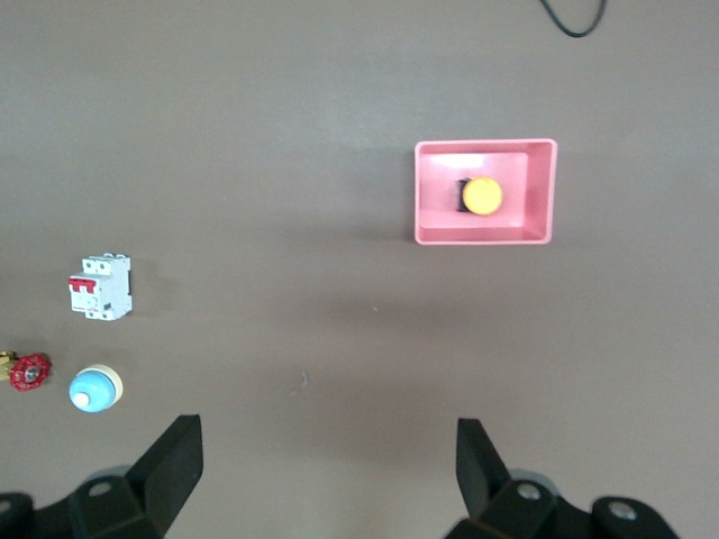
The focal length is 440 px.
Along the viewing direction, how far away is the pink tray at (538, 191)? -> 49.0 cm.
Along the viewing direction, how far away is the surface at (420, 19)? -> 49.3 cm.
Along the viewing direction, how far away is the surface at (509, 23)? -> 48.8 cm.
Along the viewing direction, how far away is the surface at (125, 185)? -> 55.7 cm.
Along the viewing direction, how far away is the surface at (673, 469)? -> 58.7 cm.
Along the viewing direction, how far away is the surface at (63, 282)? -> 59.1 cm.
